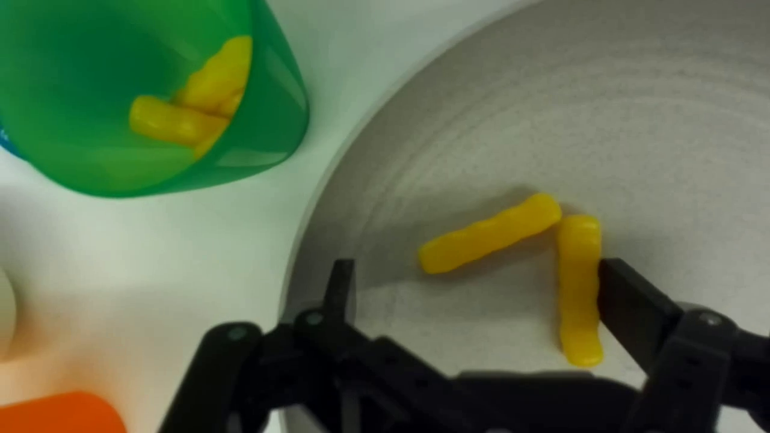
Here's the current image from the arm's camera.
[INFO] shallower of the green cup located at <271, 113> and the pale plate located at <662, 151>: The green cup.
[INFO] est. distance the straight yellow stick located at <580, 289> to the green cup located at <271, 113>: 0.12 meters.
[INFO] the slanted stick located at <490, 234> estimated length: 0.06 meters.
